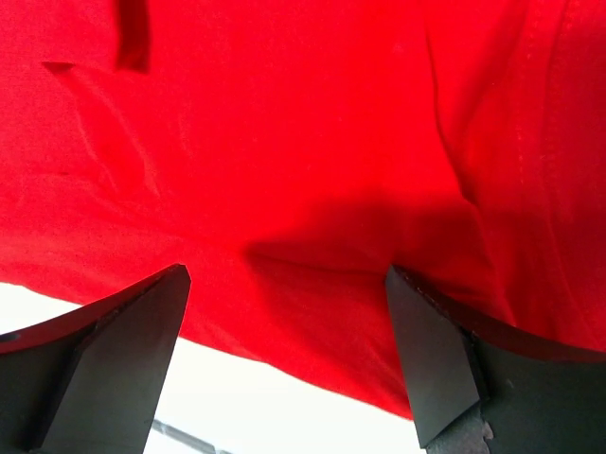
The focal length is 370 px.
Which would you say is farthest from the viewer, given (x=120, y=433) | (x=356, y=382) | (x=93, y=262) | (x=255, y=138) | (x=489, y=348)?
(x=93, y=262)

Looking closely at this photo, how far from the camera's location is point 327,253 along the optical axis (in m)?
0.151

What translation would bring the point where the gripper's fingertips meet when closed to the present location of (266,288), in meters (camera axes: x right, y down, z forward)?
(-0.010, 0.008, 0.019)

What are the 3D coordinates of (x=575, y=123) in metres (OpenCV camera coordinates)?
(0.075, -0.030, 0.101)

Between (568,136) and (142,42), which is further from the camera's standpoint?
(142,42)

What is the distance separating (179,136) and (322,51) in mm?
70

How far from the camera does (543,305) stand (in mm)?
126

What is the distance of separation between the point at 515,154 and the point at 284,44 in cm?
8.2

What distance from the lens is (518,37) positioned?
100mm

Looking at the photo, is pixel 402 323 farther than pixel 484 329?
Yes

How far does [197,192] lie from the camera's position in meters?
0.160

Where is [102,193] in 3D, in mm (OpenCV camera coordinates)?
(-98, -19, 181)

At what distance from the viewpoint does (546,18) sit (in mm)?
95

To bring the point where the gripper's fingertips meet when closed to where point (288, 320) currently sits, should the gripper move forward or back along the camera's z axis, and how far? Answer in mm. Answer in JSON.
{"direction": "forward", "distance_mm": 21}

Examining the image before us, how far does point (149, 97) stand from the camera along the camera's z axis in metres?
0.155

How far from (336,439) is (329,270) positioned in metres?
0.131

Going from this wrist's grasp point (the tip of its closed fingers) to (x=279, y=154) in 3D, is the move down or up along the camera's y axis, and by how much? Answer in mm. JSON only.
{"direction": "up", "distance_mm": 46}

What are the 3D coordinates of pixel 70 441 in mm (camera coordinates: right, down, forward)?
(-49, 44, 77)

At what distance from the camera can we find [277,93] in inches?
5.21

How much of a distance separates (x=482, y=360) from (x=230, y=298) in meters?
0.127

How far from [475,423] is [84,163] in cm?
19.1

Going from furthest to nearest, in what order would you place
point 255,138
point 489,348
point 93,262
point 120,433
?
point 93,262 > point 255,138 > point 120,433 > point 489,348

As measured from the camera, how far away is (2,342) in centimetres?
7.2

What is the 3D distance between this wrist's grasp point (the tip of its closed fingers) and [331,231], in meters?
0.025

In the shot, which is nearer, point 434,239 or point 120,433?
point 120,433

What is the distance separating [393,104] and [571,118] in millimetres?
50

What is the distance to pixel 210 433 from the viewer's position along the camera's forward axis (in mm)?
304
